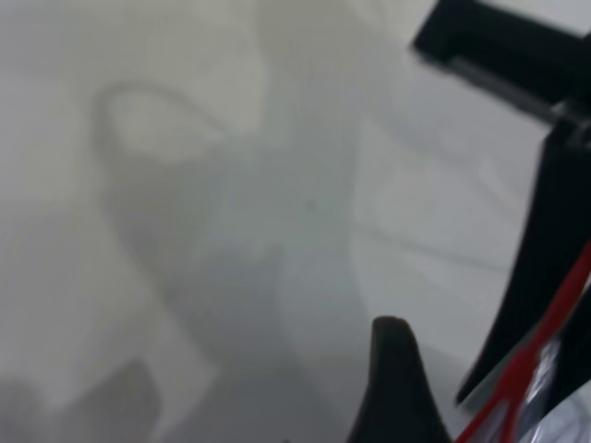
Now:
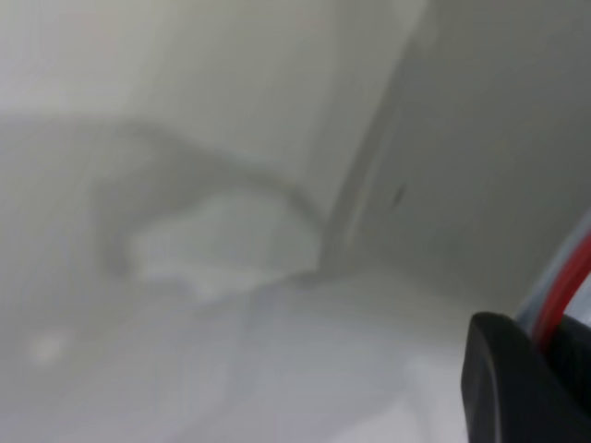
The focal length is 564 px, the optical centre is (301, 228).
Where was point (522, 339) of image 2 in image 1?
on the gripper
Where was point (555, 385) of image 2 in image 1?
on the gripper
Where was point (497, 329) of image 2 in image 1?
on the gripper
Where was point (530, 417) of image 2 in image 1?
on the gripper
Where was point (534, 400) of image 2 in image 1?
on the gripper
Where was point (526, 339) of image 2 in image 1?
on the gripper
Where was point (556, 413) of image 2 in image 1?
on the gripper
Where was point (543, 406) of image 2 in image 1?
on the gripper
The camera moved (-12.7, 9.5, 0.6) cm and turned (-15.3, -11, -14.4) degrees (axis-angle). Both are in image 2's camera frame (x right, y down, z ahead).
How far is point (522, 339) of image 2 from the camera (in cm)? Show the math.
Match in image 1: it moves with the camera, so can't triangulate
Estimated depth ≈ 11.2 cm
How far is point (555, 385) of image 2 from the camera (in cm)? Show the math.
Match in image 1: it moves with the camera, so can't triangulate
Estimated depth ≈ 9.8 cm
